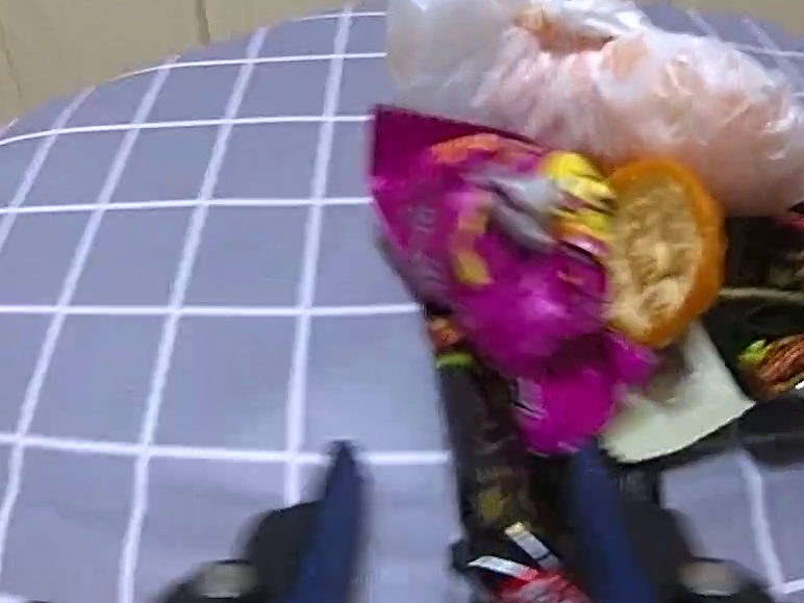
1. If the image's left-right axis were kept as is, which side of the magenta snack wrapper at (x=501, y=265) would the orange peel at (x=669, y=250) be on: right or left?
right
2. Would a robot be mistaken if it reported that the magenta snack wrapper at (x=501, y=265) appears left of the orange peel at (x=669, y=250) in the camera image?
no
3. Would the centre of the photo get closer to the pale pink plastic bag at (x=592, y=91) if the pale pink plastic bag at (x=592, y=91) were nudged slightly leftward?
yes
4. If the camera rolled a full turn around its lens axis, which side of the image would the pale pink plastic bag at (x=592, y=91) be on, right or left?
right
